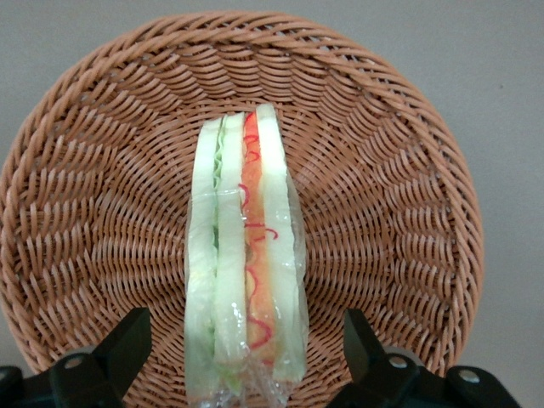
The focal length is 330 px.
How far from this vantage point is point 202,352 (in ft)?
0.41

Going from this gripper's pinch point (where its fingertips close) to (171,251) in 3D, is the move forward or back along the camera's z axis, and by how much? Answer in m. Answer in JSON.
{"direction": "forward", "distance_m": 0.076}

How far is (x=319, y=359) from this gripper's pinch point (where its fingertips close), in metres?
0.12

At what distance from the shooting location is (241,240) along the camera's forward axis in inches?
5.77

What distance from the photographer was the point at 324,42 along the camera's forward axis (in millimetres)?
171

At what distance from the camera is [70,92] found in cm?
17.7

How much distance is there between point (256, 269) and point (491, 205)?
0.652ft

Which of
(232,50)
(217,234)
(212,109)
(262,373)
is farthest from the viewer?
(212,109)

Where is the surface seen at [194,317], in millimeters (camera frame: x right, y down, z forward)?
(-32, 44, 132)

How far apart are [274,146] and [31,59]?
7.62 inches

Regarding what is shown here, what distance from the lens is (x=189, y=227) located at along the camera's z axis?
0.16 metres

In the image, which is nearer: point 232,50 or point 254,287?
point 254,287

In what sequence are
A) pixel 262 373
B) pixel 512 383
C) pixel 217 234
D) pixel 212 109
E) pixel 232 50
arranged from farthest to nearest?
1. pixel 512 383
2. pixel 212 109
3. pixel 232 50
4. pixel 217 234
5. pixel 262 373

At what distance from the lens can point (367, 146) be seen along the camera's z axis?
21.5cm

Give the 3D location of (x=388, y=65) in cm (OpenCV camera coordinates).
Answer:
(6.0, -7.5, 17.2)

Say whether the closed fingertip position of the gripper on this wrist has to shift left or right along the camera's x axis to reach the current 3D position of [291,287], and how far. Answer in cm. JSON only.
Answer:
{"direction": "right", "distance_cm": 1.9}

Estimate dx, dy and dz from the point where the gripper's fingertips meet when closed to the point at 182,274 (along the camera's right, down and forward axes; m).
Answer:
(-0.055, -0.004, 0.077)

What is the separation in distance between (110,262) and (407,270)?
21.3 centimetres

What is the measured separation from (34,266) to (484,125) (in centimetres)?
31.8

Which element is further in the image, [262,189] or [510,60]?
[510,60]

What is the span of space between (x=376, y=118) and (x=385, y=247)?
9.3 cm

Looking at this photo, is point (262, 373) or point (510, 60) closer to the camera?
point (262, 373)

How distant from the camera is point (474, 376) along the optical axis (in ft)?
0.31

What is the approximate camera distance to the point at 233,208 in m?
0.16

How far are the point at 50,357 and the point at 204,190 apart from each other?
16.0cm

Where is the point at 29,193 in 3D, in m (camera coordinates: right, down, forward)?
(-0.146, -0.009, 0.196)

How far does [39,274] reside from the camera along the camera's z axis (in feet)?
0.70
